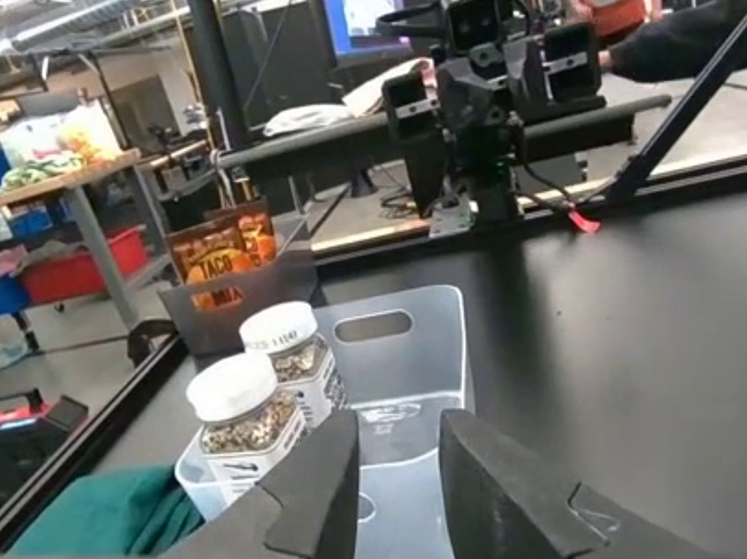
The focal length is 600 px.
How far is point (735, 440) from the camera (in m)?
0.318
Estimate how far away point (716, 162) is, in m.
0.711
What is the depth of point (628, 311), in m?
0.478
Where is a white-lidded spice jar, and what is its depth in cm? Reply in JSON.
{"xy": [249, 412], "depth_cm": 28.8}
